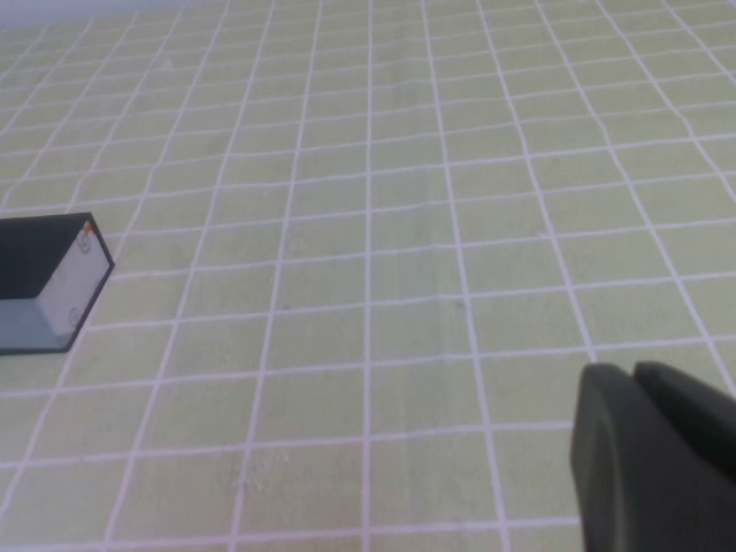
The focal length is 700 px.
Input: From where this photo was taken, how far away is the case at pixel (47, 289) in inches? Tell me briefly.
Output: About 13.5 inches.
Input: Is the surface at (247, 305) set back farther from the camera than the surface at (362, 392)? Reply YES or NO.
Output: YES
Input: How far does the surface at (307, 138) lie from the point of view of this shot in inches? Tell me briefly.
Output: 20.0 inches from the camera.
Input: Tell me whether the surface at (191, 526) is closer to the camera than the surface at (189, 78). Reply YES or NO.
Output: YES
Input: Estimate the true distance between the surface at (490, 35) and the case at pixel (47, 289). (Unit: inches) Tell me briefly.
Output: I get 16.9 inches.
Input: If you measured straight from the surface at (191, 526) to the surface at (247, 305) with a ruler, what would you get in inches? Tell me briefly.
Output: approx 5.1 inches
